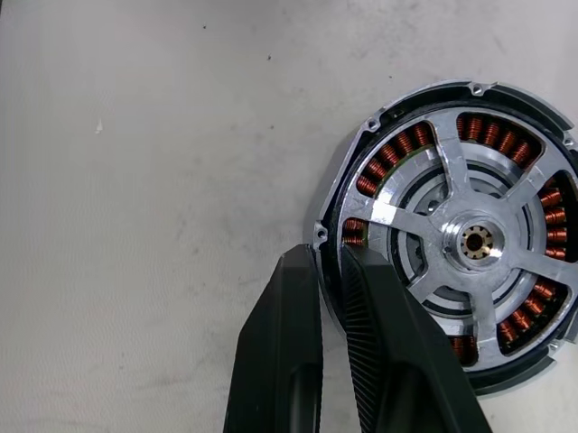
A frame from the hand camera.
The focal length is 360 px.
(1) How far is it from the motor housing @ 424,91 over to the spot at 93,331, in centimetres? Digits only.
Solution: 12.5
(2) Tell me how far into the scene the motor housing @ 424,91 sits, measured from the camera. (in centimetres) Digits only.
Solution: 10.8
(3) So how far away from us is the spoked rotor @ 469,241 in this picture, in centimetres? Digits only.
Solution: 10.4
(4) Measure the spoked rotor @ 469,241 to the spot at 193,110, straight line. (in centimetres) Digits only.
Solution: 9.3
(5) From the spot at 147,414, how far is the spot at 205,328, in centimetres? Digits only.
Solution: 3.2
